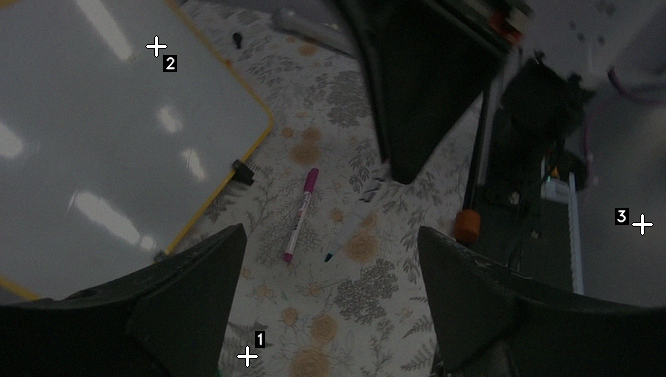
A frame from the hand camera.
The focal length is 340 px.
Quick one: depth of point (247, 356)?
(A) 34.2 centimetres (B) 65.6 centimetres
A

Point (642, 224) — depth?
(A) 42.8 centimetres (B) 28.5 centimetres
A

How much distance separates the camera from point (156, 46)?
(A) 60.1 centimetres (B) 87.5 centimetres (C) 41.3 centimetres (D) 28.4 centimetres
C

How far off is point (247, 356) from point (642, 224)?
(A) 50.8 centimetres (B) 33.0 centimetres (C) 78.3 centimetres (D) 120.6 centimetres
A

